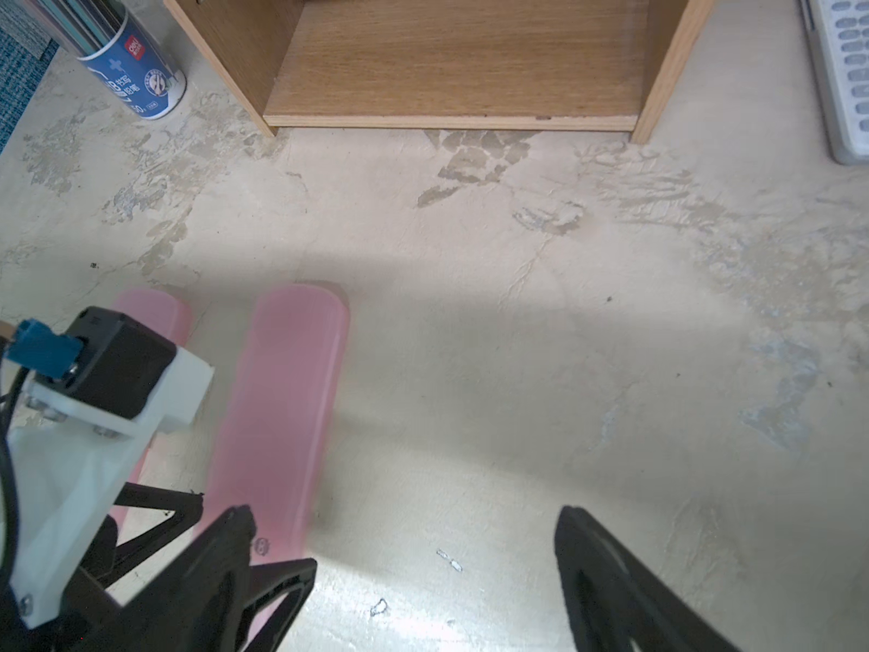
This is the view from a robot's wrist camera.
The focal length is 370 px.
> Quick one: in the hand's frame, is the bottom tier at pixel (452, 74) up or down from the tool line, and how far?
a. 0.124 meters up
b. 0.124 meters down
a
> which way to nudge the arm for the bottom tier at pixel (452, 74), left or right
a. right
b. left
a
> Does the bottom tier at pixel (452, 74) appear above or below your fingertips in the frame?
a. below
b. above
b
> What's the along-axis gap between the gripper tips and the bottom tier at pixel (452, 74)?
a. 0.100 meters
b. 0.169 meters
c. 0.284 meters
c
